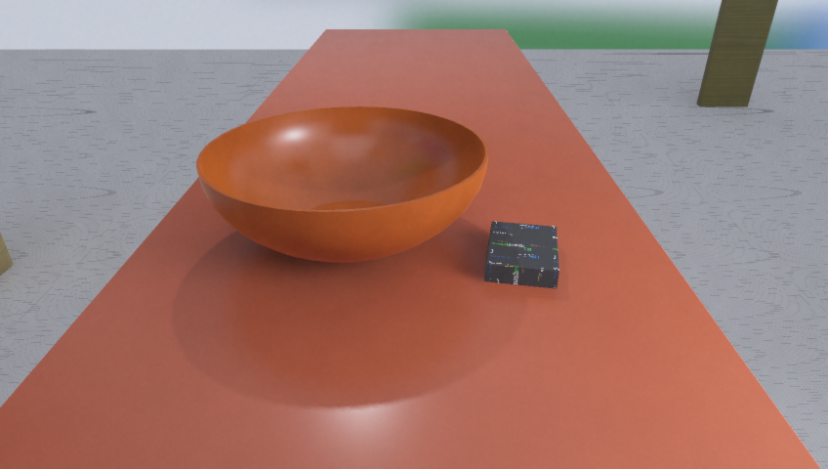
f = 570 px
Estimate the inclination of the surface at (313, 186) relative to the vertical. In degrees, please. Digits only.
55
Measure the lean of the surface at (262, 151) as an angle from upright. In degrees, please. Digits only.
25
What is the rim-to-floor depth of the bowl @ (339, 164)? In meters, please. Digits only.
0.083
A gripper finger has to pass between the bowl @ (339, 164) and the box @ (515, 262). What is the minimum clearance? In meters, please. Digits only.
0.034
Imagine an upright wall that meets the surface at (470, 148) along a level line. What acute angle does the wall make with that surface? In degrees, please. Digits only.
12
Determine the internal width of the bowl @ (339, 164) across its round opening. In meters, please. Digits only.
0.254
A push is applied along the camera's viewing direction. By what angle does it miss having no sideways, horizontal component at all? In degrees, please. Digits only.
61
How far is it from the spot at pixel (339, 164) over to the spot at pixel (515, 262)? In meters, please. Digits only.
0.249
